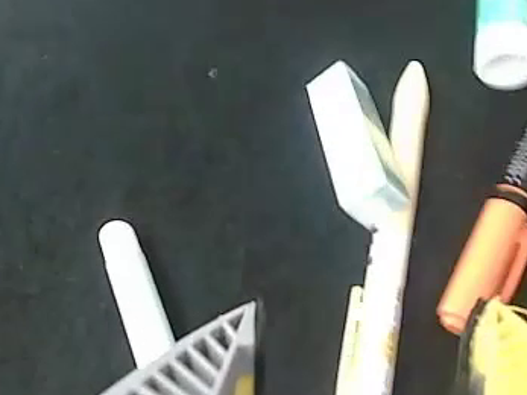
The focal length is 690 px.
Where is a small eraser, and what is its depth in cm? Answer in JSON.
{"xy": [366, 178], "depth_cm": 21.3}
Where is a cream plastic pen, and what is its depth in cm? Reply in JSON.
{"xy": [369, 344], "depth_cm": 19.3}
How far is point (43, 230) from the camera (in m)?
0.247
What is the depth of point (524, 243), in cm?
20.0
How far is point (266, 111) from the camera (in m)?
0.253
